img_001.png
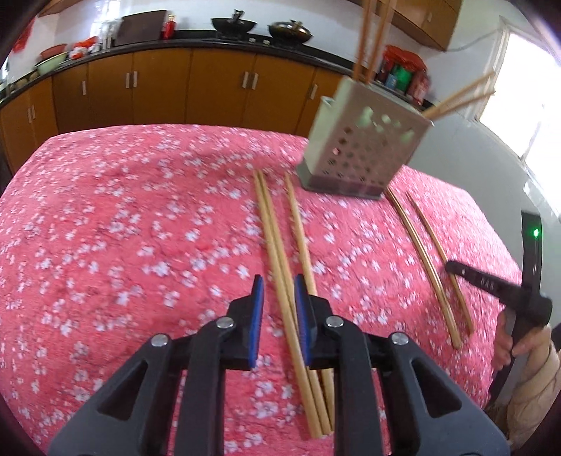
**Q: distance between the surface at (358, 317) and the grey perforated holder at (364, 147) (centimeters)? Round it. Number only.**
18

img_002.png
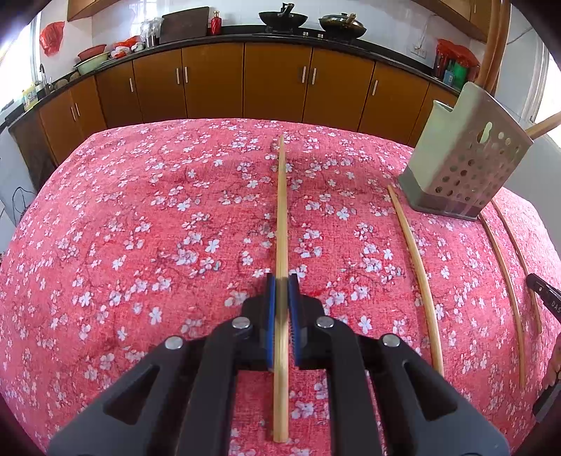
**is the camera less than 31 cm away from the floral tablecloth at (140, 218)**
Yes

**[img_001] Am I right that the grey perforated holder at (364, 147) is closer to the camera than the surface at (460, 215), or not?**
Yes

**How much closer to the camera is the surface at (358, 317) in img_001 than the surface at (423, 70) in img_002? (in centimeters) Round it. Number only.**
102

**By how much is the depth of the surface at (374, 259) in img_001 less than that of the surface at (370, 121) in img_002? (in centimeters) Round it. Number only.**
99

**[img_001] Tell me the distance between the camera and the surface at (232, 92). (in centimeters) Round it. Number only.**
111

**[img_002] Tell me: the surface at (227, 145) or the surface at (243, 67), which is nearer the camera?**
surface at (227, 145)

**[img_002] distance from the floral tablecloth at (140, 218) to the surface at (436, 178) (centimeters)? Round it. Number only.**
26

